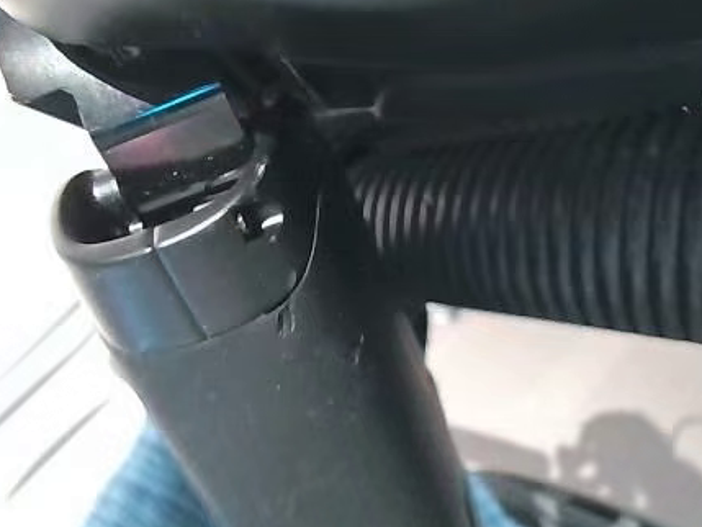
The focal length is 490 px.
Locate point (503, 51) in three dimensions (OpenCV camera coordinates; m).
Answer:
(0.016, -0.022, 0.053)

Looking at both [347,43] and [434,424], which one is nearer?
[347,43]

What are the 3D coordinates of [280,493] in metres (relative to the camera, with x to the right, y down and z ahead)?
(-0.010, 0.034, 0.071)

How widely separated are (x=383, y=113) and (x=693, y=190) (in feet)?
0.139

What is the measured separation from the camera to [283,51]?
0.182 feet

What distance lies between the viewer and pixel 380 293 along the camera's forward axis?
0.069 meters

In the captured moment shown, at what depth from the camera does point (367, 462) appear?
7.0 centimetres

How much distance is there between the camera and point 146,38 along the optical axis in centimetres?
5.6

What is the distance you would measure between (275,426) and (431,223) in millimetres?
38

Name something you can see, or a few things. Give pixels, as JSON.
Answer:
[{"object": "push handle", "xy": [624, 257]}]

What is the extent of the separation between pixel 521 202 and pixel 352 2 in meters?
0.037

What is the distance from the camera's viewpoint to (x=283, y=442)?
6.8 centimetres

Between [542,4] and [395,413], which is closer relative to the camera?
[542,4]

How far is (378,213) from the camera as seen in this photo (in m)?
0.082

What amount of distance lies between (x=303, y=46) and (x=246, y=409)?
4.5 centimetres

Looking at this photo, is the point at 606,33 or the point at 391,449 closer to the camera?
the point at 606,33

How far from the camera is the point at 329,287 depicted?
63 mm

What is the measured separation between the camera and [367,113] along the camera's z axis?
0.067m
